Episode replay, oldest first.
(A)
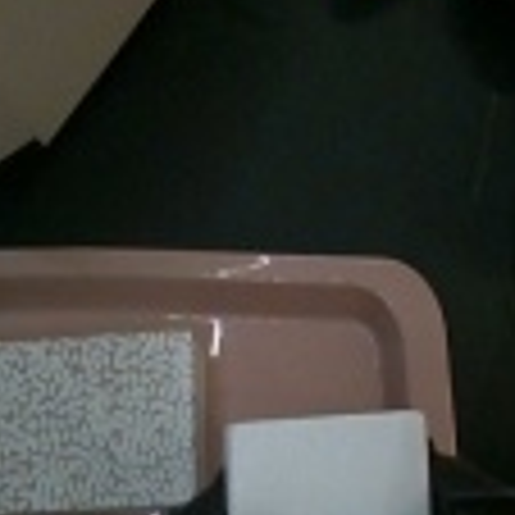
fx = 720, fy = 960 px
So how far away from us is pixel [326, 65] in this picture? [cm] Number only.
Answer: 23.3
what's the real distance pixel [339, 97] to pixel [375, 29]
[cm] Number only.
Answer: 2.1
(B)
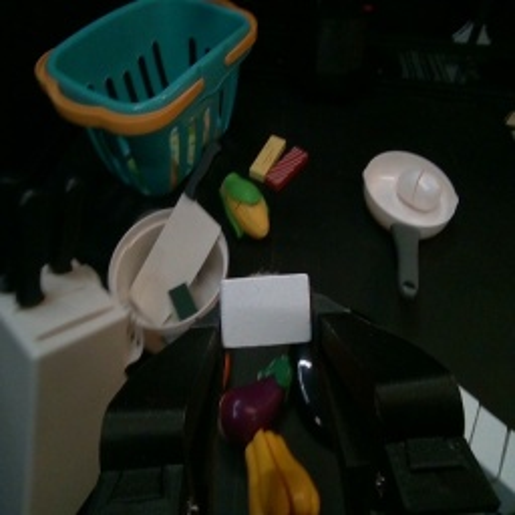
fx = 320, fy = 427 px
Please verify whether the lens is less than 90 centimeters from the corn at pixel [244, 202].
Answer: yes
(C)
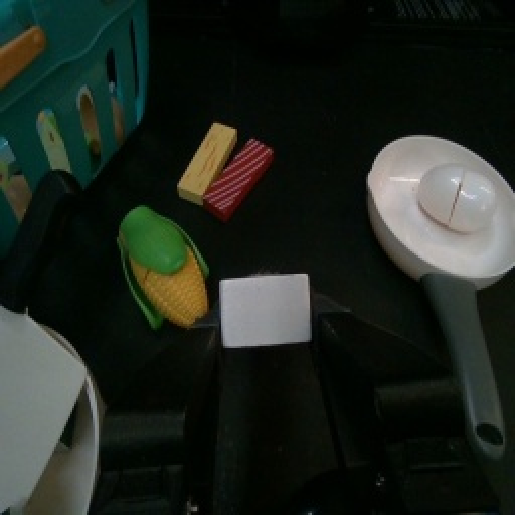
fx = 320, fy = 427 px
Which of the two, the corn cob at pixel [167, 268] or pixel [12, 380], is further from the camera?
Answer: corn cob at pixel [167, 268]
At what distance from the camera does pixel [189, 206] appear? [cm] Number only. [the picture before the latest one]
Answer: 31.5
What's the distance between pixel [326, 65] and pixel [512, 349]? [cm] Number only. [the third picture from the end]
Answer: 8.8
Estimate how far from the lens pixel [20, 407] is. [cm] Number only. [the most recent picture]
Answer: 13.5
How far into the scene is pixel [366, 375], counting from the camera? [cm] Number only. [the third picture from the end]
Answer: 20.8
